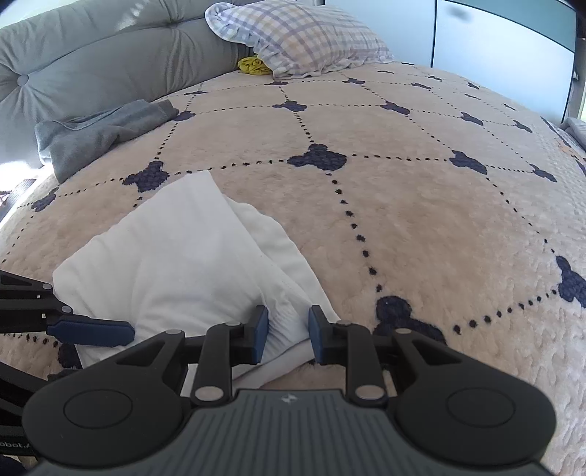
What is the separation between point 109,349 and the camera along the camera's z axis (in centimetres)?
13.7

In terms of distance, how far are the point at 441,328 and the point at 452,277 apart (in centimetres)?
4.7

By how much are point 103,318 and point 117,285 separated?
2.6cm

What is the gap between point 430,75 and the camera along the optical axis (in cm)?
80.1

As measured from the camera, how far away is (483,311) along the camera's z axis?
6.10 inches

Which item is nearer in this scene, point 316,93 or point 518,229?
point 518,229

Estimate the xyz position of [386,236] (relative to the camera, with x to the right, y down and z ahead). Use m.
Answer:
(0.077, -0.009, 0.206)

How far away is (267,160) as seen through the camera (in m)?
0.302

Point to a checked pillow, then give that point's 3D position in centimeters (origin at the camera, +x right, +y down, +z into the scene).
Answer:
(300, 37), at (3.4, -60.6, 60.8)

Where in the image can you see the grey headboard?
(91, 55)

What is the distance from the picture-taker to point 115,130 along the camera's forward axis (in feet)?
1.210

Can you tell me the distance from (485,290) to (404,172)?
0.162m

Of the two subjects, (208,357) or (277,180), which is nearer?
(208,357)

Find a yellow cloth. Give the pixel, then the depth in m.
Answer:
(254, 66), 0.707 m

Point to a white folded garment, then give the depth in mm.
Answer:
[175,264], 164 mm

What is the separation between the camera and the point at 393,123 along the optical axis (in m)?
0.392

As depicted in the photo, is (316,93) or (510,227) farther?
(316,93)

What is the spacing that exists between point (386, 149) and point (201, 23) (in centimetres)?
78.0

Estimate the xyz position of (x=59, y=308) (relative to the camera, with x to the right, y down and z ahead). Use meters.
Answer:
(-0.141, 0.037, 0.120)

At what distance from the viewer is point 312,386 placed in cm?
13.1

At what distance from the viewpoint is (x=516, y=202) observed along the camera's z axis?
24.4 cm

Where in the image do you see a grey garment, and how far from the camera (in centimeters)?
[98,136], 35.8 centimeters
